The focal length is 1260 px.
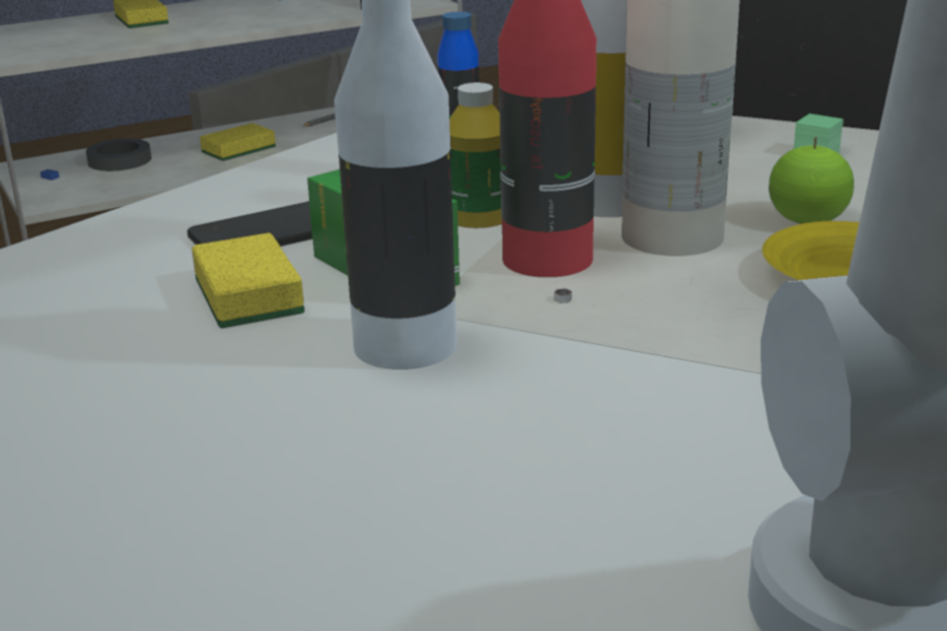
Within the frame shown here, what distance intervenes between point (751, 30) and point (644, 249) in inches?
23.12

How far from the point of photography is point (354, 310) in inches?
35.04

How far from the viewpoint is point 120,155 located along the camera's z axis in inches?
86.67

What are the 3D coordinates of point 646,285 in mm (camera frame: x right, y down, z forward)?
(138, -24, 1004)

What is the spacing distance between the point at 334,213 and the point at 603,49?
0.270 meters

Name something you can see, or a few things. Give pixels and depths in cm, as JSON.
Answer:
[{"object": "nut", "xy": [562, 296], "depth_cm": 97.5}, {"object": "cube", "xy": [819, 129], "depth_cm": 124.6}]

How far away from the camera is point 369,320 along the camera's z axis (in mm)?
880

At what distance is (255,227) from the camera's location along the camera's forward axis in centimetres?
111.9

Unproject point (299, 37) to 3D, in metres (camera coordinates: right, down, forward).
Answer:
(-0.592, -0.944, 4.288)

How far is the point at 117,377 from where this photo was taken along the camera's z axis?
2.921 ft

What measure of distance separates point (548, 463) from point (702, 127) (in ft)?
1.190

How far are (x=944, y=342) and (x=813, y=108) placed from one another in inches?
41.34

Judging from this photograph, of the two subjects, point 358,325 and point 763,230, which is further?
point 763,230

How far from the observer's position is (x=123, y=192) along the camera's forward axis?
6.887ft

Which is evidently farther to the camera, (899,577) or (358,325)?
(358,325)

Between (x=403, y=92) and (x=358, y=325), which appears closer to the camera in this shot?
(x=403, y=92)

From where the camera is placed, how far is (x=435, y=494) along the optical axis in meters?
0.748

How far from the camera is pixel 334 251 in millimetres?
1040
